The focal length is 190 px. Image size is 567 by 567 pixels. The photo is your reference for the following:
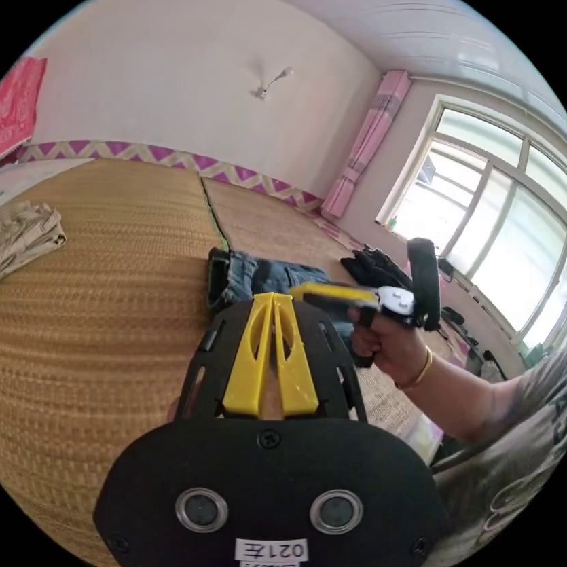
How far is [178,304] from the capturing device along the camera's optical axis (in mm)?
333

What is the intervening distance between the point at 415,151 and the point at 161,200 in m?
2.528

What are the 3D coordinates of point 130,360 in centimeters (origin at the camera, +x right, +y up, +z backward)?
(-21.9, -10.8, -20.5)

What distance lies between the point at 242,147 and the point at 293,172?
2.333 ft

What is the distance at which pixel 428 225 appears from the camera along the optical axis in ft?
5.496

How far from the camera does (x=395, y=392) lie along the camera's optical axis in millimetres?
392

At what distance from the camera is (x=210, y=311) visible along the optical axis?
1.139ft

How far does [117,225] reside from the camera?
17.38 inches

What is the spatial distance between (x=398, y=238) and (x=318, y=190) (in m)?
1.256

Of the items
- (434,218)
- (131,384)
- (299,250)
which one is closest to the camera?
(131,384)

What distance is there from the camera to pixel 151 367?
217 millimetres

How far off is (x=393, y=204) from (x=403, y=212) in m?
0.150

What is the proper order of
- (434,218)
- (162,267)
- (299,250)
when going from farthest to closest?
(434,218)
(299,250)
(162,267)

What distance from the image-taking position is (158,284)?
0.347m

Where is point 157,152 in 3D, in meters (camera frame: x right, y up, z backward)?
(-1.218, 1.307, -1.372)

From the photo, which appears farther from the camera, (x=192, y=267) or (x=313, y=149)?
(x=313, y=149)

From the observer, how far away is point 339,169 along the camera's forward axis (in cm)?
234.7

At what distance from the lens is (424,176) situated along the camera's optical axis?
1675 mm

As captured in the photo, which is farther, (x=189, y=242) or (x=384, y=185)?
(x=384, y=185)

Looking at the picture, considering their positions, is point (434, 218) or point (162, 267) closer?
point (162, 267)

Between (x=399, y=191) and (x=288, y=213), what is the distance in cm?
138.5

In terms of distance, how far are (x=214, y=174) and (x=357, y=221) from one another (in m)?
1.745

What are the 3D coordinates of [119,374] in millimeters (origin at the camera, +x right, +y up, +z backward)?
(-222, -121, -182)
